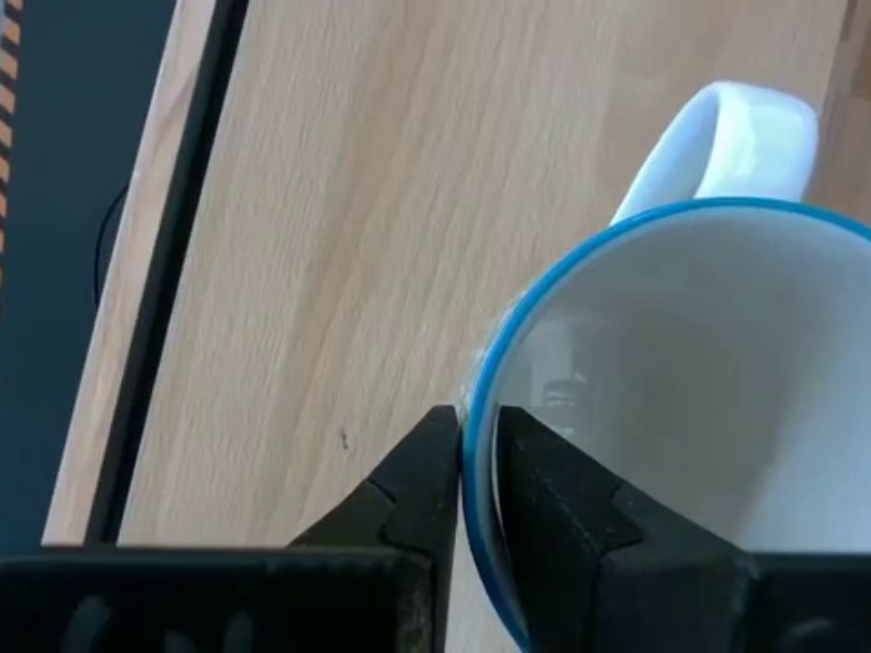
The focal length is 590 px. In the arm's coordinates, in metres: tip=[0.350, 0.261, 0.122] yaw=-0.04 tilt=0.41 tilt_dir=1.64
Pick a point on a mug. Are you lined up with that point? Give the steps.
Mug: at (835, 434)
Going straight down, the gripper lands at: (475, 404)
Error right in the image ≈ 0.068 m
Error up in the image ≈ 0.000 m
Image right, in the arm's axes = (cos(yaw), sin(yaw)) = (cos(-0.04), sin(-0.04)) = (0.999, -0.040)
Image up, in the arm's axes = (-sin(yaw), cos(yaw)) = (0.040, 0.999)
Move = error right × image right + error up × image up = 0.068 × (0.999, -0.040) + 0.000 × (0.040, 0.999) = (0.068, -0.003) m
New position = tip + move = (0.350, 0.261) + (0.068, -0.003) = (0.418, 0.258) m
Distance to move = √(0.068² + (-0.003)²) = 0.068 m
Lined up (within 0.02 m)? 0.068 ≥ 0.02, so no
